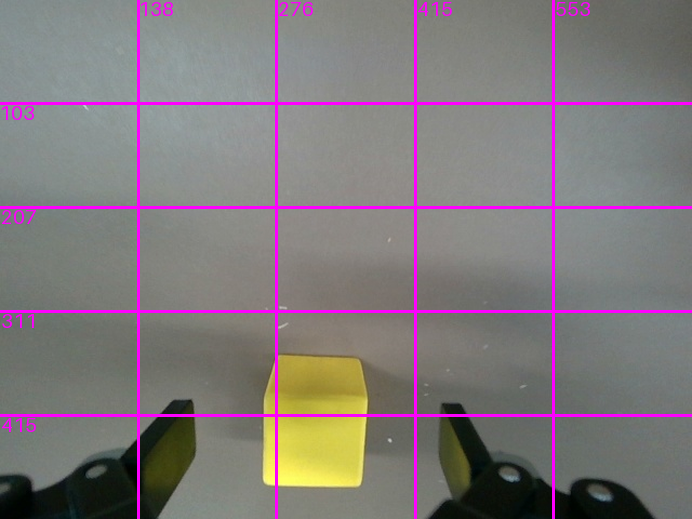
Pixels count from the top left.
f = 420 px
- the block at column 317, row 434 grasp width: 4.9 cm
